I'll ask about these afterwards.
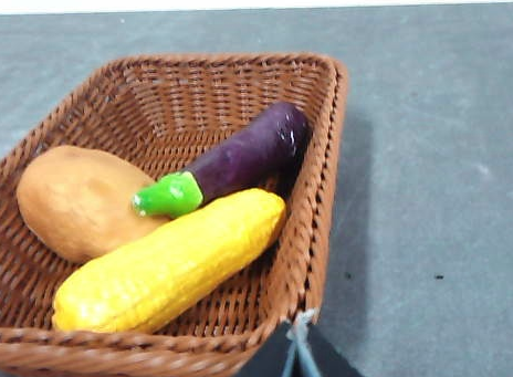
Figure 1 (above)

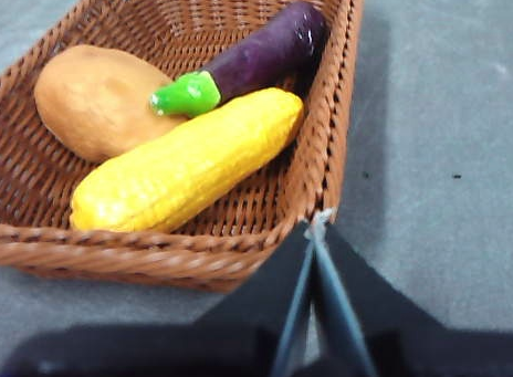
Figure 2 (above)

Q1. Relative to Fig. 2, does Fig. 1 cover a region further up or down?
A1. up

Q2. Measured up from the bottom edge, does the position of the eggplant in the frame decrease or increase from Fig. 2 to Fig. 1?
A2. decrease

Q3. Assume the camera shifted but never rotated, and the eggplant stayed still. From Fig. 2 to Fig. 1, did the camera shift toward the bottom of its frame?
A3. no

